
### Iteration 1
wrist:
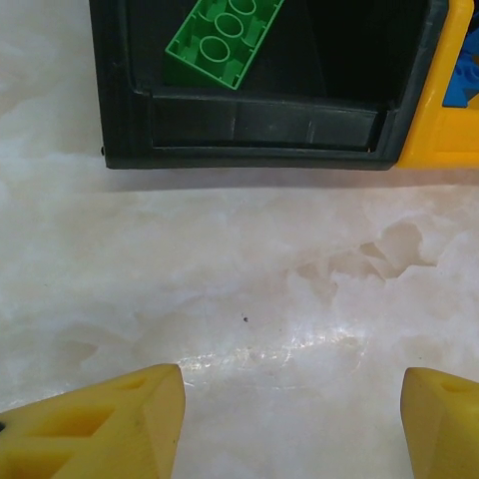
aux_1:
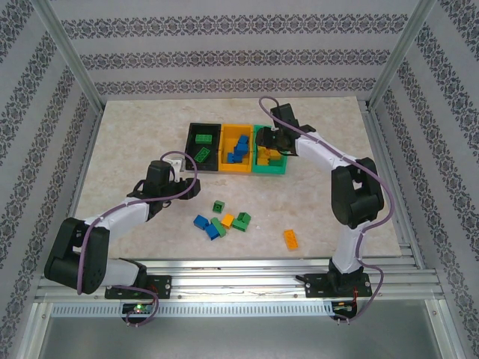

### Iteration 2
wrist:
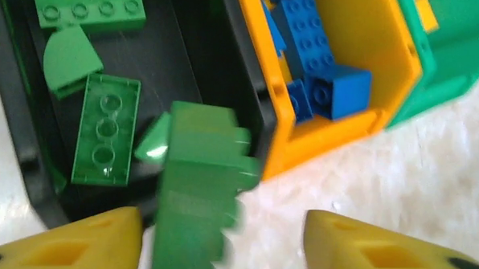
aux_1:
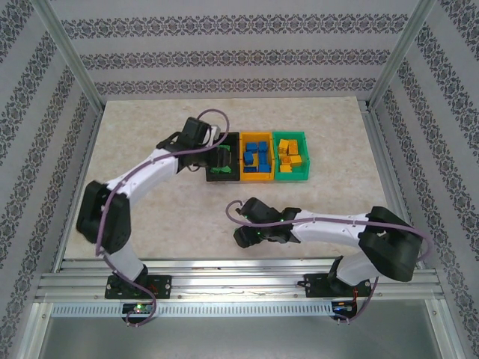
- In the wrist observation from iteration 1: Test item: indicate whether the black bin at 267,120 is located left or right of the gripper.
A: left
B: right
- A: left
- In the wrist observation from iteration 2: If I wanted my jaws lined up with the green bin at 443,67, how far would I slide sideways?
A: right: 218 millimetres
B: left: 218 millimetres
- A: right: 218 millimetres
